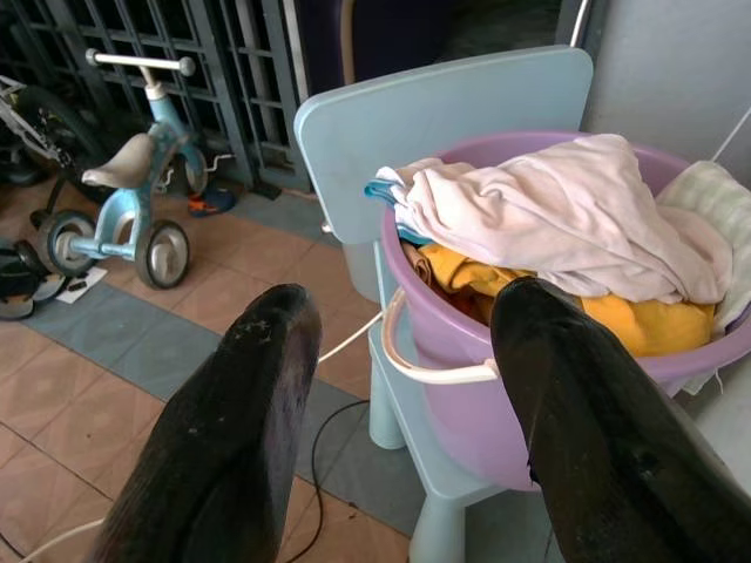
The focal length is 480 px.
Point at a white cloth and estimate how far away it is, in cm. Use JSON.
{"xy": [567, 211], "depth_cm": 34.4}
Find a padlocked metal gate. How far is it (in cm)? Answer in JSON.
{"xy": [238, 100], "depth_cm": 130.4}
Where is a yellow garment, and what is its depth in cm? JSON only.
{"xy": [653, 327], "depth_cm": 34.1}
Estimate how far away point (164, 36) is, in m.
1.240
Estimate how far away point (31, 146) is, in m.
1.338
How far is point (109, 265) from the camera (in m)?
1.255
